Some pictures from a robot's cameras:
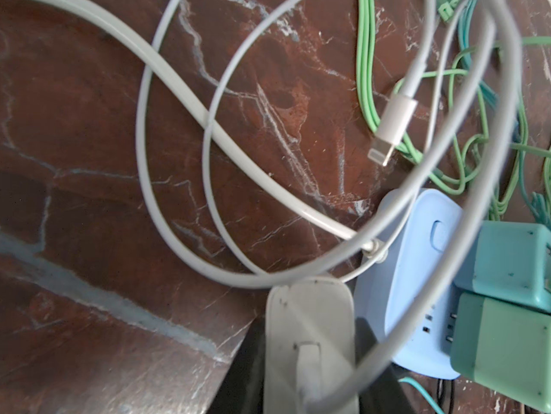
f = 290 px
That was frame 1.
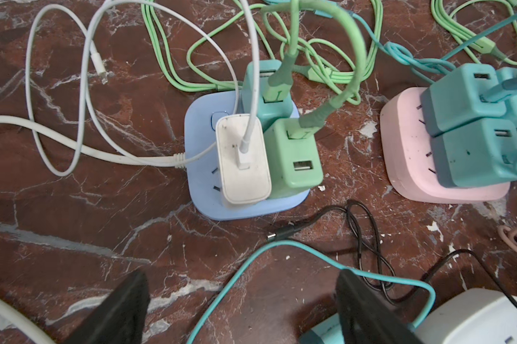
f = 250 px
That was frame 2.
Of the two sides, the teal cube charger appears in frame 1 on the right.
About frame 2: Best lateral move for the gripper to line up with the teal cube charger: right.
